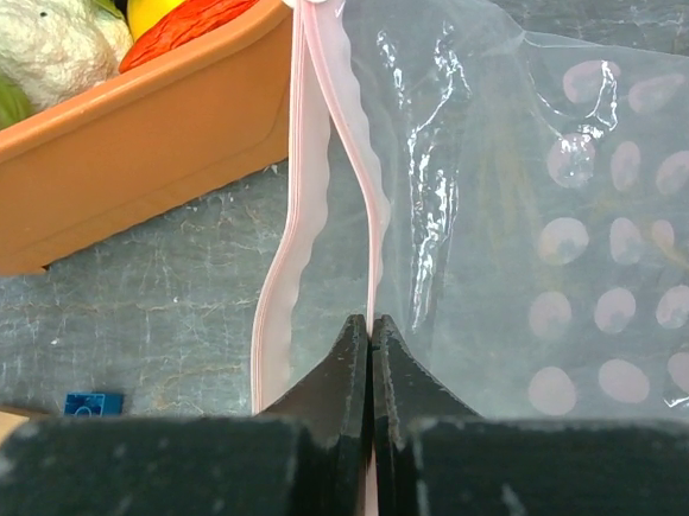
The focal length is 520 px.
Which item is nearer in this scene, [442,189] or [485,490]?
[485,490]

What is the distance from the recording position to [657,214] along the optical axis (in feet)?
1.060

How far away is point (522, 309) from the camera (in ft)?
1.103

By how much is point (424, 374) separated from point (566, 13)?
16.00 inches

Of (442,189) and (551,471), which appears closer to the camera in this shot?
(551,471)

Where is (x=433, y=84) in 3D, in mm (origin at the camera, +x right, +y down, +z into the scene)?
(60, -116, 342)

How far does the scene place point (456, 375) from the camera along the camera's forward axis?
33.2 cm

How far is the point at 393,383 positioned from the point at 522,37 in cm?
37.2

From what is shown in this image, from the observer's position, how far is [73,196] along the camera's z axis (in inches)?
12.95

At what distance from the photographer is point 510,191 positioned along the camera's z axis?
0.349 m

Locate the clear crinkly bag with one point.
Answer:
[613,218]

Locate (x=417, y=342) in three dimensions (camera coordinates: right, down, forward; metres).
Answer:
(0.048, 0.056, 0.335)

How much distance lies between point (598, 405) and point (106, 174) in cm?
33.3

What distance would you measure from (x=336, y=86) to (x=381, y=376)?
9.1 centimetres

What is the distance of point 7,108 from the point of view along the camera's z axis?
0.294m

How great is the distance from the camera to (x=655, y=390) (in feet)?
0.986

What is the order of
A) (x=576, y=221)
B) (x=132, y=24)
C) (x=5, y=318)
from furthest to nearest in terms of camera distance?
(x=5, y=318) > (x=132, y=24) > (x=576, y=221)

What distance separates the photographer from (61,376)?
0.407 m
